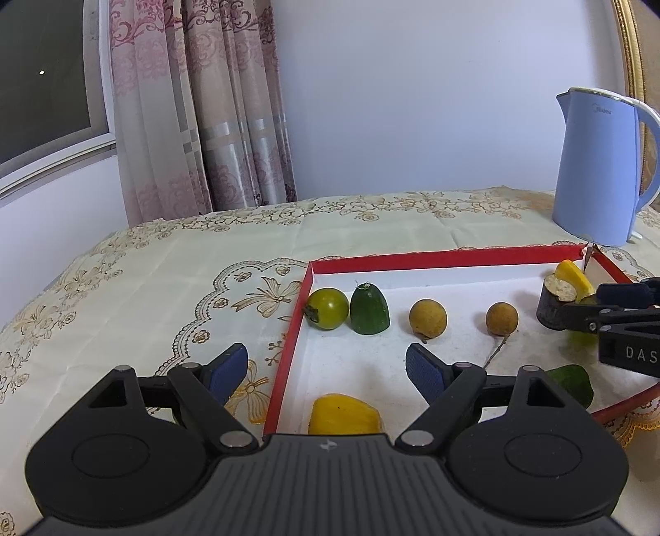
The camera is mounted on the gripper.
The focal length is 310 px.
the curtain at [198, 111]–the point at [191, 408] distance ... 36 inches
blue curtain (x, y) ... not visible
